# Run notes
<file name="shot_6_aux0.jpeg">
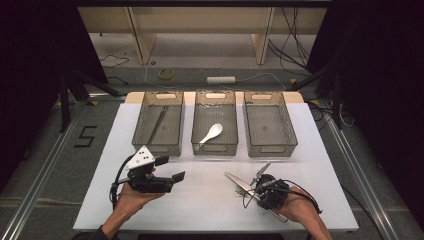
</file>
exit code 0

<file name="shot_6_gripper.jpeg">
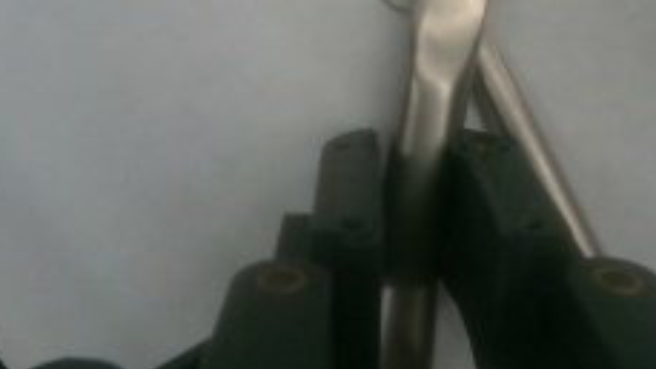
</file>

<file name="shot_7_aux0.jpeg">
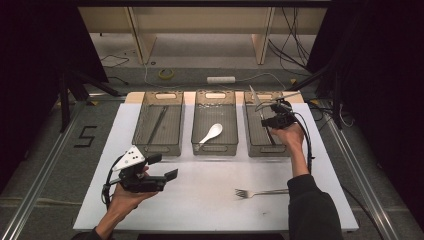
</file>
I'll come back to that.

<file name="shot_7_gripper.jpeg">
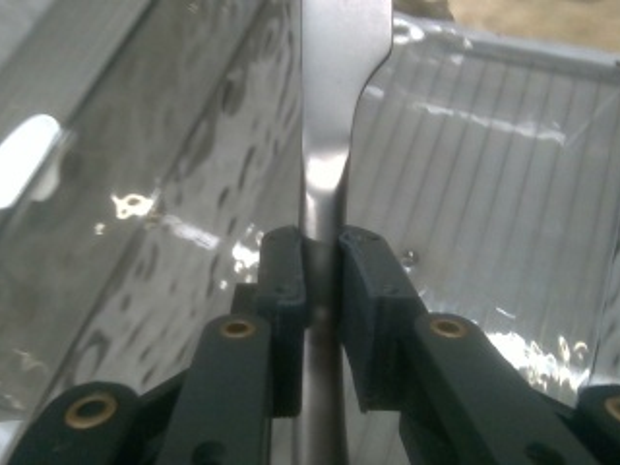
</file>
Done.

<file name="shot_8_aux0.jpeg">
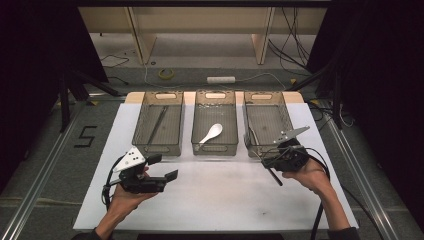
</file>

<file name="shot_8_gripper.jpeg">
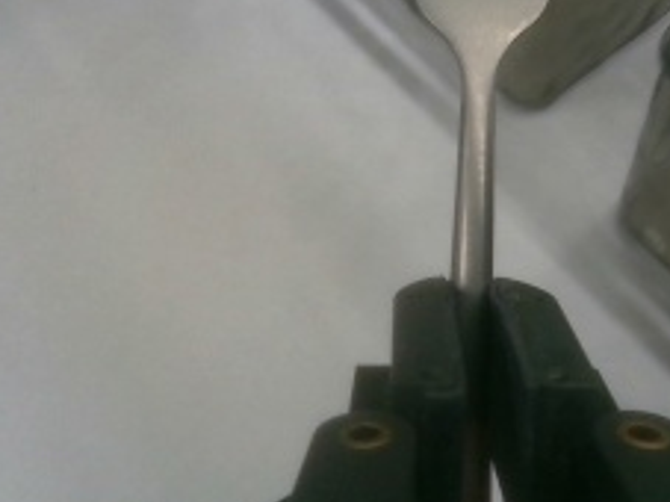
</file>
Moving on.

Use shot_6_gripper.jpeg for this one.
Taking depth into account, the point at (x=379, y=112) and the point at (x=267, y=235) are 30 mm apart.
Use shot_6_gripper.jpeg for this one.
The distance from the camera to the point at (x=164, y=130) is 112 mm.
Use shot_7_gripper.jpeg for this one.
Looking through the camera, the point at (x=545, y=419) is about 50 mm away.
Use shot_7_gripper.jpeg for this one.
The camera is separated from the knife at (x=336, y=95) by 81 mm.
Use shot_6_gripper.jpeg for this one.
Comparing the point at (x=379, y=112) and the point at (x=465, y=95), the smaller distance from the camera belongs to the point at (x=465, y=95).
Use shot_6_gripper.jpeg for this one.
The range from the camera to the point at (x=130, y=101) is 111 mm.
